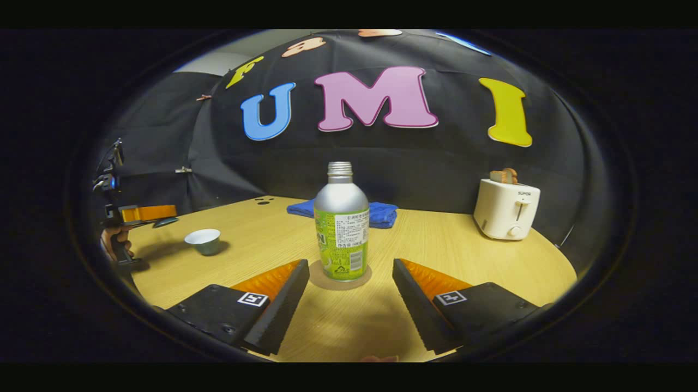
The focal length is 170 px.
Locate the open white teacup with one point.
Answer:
[203,240]

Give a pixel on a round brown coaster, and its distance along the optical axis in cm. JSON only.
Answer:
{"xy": [320, 279], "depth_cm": 21.0}

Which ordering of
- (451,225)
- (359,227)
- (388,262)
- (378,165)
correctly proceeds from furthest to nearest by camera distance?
(378,165) → (451,225) → (388,262) → (359,227)

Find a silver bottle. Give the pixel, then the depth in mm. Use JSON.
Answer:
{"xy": [342, 228], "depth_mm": 184}

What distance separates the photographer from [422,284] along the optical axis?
9.5 centimetres

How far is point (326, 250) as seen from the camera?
198 mm

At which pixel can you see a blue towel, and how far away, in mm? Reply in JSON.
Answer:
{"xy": [381, 213], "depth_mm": 416}

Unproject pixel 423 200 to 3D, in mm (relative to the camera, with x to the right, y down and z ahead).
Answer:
(245, -32, 505)

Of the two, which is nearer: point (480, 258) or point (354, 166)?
point (480, 258)

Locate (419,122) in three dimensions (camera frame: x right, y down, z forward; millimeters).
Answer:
(205, -287, 382)

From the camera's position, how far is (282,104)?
0.45 m

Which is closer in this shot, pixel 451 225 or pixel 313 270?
pixel 313 270

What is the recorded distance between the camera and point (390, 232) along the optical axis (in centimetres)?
36.1

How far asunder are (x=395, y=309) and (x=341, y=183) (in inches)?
7.11

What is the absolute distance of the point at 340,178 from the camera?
184 millimetres

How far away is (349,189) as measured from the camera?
18.4cm

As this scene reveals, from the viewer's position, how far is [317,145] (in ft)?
1.72

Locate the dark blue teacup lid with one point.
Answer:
[165,221]

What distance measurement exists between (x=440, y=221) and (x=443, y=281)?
0.37m

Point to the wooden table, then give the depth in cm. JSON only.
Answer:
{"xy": [469, 256], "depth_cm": 23.5}

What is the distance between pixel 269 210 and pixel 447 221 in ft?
1.84

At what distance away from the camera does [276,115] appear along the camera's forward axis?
484 millimetres

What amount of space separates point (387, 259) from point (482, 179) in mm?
421
